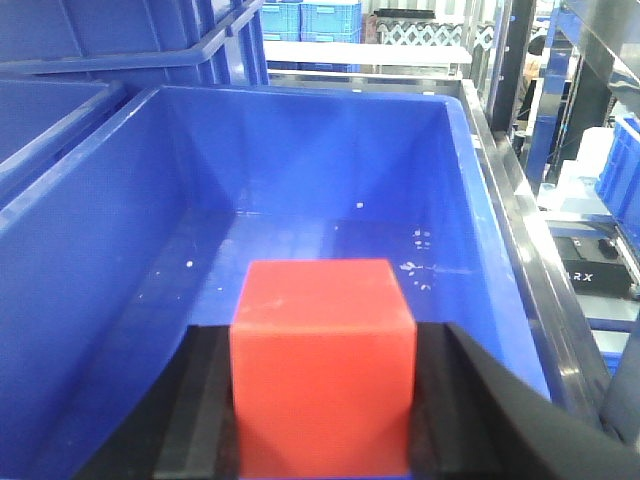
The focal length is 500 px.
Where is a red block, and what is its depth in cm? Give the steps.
Location: (323, 365)
Opposite edges: (231, 368), (415, 368)
Span in pixels = 415 − 231 = 184 px
True span ≈ 3.5 cm
Distance = focal length × true span / span in pixels = 500 × 3.5 / 184 = 9.5 cm
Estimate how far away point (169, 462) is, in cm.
7.3
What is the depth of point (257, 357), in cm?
9.1
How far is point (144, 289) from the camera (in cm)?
53.3
